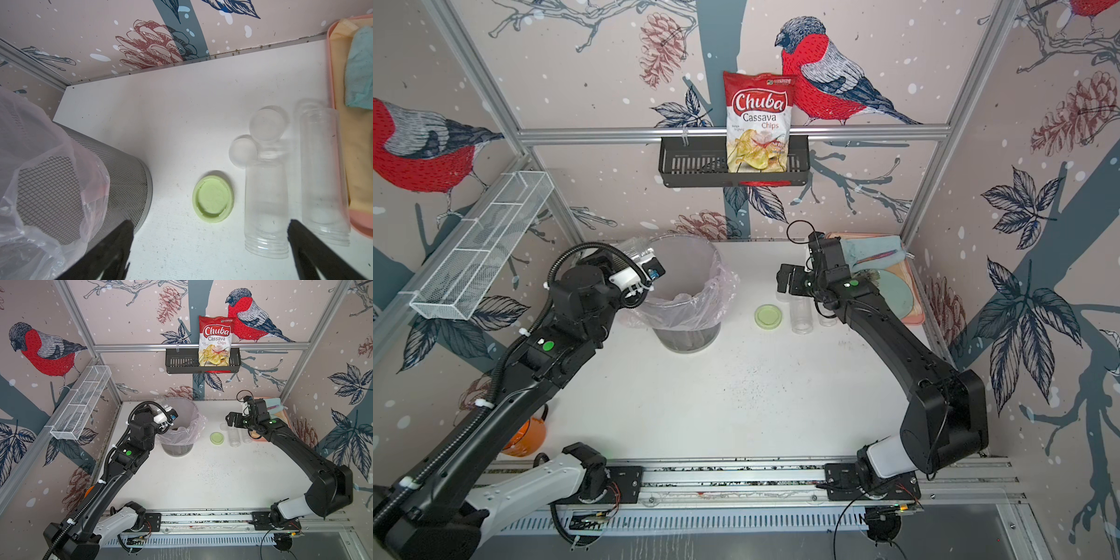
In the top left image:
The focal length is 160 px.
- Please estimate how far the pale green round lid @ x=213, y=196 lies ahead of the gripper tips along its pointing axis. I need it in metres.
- 0.163 m.
